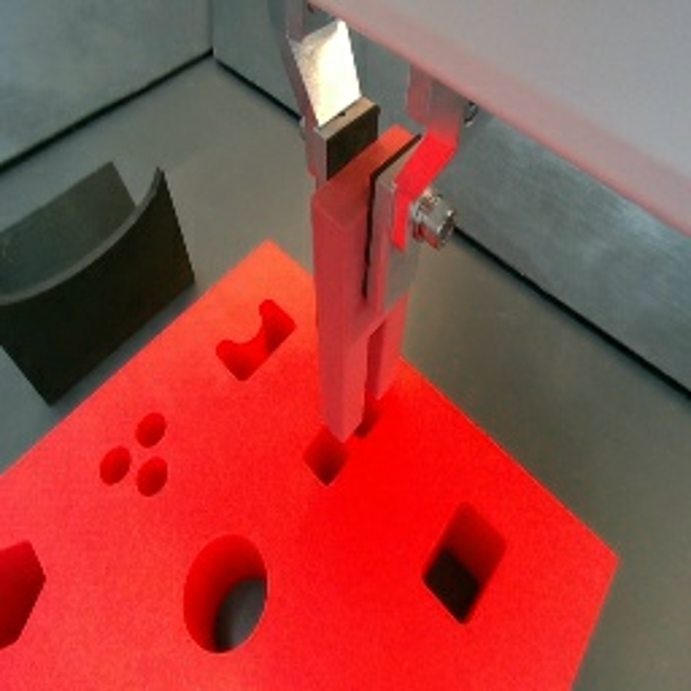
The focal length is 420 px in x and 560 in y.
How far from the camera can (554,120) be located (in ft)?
0.20

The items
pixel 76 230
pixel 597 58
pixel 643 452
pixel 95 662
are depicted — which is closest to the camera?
pixel 597 58

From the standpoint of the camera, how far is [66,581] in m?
0.18

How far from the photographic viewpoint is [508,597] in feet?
0.56

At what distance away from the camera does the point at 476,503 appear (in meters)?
0.19

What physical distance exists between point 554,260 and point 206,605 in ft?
0.92

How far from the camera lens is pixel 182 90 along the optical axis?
0.47 m

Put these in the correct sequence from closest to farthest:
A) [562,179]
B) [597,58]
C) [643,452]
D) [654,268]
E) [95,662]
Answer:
[597,58] → [95,662] → [643,452] → [654,268] → [562,179]

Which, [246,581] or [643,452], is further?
[643,452]

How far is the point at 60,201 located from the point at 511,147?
1.141 feet

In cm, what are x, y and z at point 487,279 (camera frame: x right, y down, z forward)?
(11.3, -3.9, 31.9)

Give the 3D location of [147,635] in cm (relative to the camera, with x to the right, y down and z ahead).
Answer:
(-7.6, 8.6, 16.6)

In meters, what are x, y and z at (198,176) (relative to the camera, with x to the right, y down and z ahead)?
(-0.129, -0.119, 0.390)

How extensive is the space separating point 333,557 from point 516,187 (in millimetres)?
251

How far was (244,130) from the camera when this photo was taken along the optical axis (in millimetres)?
422

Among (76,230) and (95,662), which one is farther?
(76,230)

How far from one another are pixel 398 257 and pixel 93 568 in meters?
0.16

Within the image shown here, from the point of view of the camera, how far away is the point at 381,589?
6.81 inches

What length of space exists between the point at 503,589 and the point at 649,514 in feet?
0.40

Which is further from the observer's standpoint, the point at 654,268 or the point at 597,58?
the point at 654,268

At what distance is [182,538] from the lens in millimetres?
184

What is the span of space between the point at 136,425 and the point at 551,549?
7.82 inches

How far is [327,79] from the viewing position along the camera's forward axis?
114mm
